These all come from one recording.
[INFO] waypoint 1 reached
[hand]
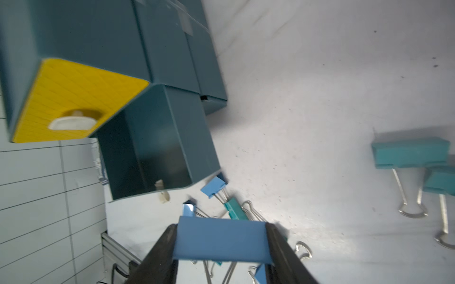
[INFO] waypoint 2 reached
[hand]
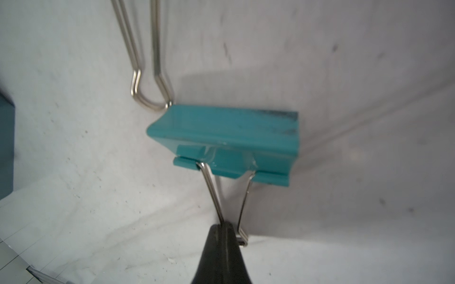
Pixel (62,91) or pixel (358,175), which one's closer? pixel (358,175)
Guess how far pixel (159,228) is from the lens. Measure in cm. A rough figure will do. around 12 cm
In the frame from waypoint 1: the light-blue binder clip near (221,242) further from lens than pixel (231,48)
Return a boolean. false
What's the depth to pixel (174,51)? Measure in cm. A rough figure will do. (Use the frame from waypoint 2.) around 6 cm
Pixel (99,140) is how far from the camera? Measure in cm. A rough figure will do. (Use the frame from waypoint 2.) around 10 cm
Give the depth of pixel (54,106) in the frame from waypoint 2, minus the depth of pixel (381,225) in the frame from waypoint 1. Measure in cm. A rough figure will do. -9 cm
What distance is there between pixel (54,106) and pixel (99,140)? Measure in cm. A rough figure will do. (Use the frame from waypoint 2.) around 3 cm
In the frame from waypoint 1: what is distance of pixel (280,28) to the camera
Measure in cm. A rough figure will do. around 23 cm
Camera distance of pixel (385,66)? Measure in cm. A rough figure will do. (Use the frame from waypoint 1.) around 18 cm
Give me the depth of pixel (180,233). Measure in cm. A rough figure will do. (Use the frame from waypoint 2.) around 11 cm
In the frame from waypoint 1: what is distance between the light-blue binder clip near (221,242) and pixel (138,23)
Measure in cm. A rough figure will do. around 19 cm
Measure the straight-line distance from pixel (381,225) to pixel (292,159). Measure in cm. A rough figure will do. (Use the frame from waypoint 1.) around 12 cm
